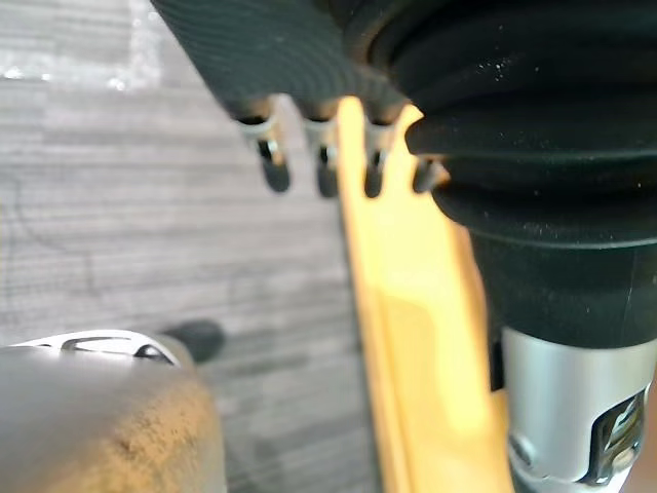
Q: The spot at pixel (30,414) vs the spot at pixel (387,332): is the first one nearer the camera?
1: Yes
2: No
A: 1
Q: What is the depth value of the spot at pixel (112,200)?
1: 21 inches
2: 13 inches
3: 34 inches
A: 1
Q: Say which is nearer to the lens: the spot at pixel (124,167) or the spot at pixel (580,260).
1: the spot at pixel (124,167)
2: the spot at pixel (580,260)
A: 2
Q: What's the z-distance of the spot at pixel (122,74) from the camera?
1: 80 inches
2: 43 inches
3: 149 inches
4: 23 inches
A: 4
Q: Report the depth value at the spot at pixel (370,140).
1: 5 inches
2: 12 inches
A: 1
